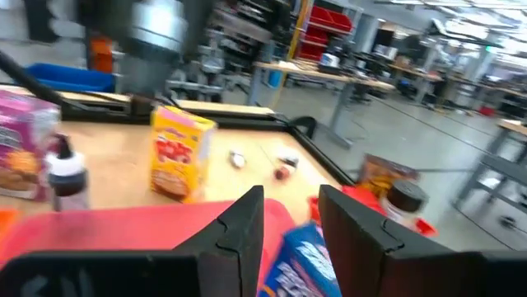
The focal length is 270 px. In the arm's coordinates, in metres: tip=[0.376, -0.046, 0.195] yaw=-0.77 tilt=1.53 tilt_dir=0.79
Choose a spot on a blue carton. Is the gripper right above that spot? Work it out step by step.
Blue carton: pixel (301, 254)
Where the gripper would land: below the picture
Gap right in the picture: about 0.029 m
Gap up in the picture: about 0.046 m
Picture right, in the arm's axes = (cos(yaw), sin(yaw)) = (cos(-0.77), sin(-0.77)) = (0.718, -0.696)
Picture up, in the arm's axes = (-sin(yaw), cos(yaw)) = (0.696, 0.718)
Move = gap right * picture right + gap up * picture up = 0.029 * (0.718, -0.696) + 0.046 * (0.696, 0.718) = (0.053, 0.013) m
Target = tip + move = (0.376, -0.046) + (0.053, 0.013) = (0.429, -0.033) m
Length of the move = sqrt(0.053^2 + 0.013^2) = 0.055 m
Lined up (within 0.02 m)? 0.055 >= 0.02, so no
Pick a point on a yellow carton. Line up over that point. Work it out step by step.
Yellow carton: pixel (179, 157)
Where the gripper would land: below the picture
Gap right in the picture: about -0.105 m
Gap up in the picture: about 0.231 m
Picture right, in the arm's axes = (cos(yaw), sin(yaw)) = (cos(-0.77), sin(-0.77)) = (0.718, -0.696)
Picture up, in the arm's axes = (-sin(yaw), cos(yaw)) = (0.696, 0.718)
Move = gap right * picture right + gap up * picture up = -0.105 * (0.718, -0.696) + 0.231 * (0.696, 0.718) = (0.085, 0.239) m
Target = tip + move = (0.376, -0.046) + (0.085, 0.239) = (0.461, 0.193) m
Length of the move = sqrt(0.085^2 + 0.239^2) = 0.254 m
Already lined up (within 0.02 m)? 0.254 >= 0.02, so no
